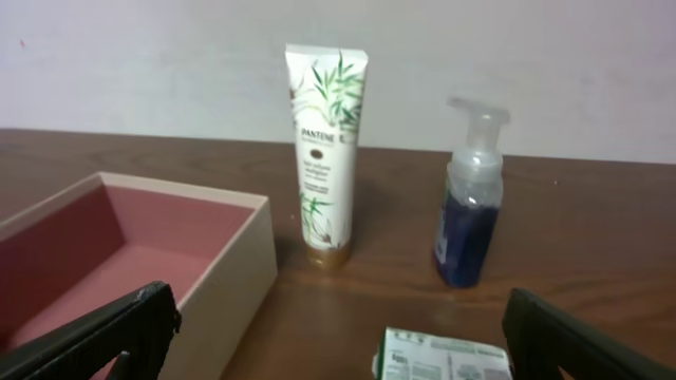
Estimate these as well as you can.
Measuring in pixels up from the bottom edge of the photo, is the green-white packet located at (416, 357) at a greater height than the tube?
no
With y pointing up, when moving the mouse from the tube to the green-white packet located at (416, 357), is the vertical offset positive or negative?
negative
